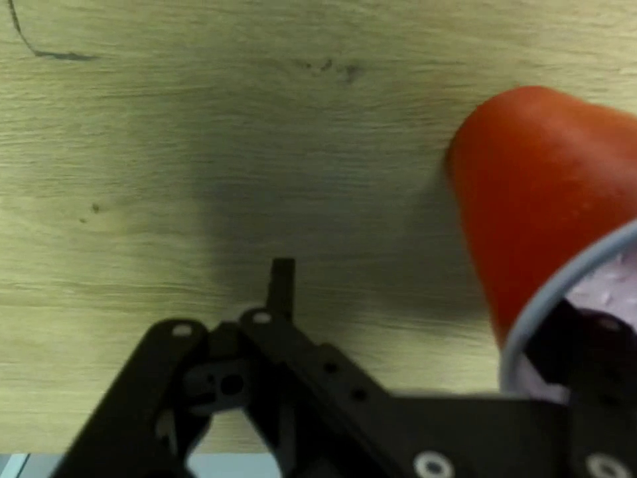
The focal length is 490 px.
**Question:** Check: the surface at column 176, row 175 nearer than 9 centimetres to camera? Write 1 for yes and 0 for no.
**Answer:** 0

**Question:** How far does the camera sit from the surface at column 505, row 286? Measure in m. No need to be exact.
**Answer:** Approx. 0.13 metres.

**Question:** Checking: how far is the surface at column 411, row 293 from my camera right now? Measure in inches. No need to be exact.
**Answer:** Approx. 11 inches.

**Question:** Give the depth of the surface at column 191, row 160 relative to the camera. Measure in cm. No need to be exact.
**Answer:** Approx. 22 centimetres.

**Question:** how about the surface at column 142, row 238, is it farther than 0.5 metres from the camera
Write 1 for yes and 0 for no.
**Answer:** 0

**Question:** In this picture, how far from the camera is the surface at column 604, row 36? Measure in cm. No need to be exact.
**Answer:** Approx. 20 centimetres.

